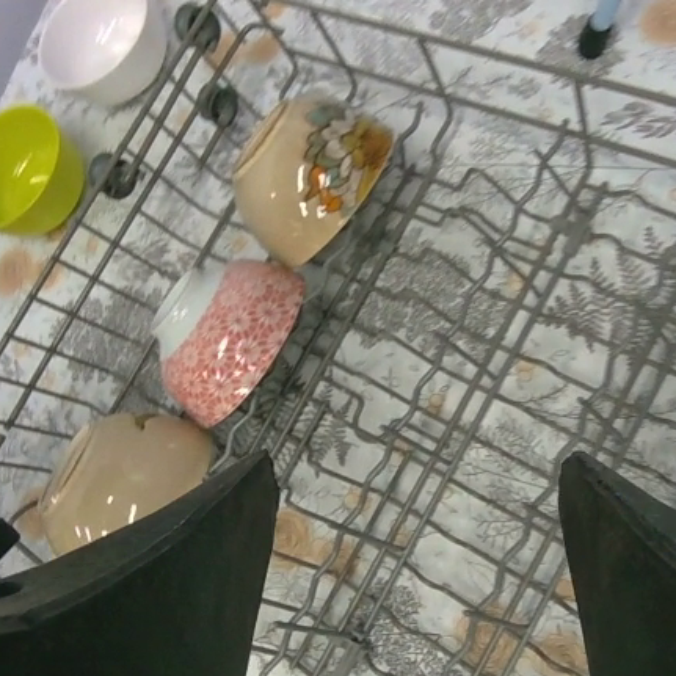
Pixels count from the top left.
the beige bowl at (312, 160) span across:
8 cm
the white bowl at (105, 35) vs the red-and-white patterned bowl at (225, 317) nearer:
the red-and-white patterned bowl
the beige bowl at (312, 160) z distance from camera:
39 cm
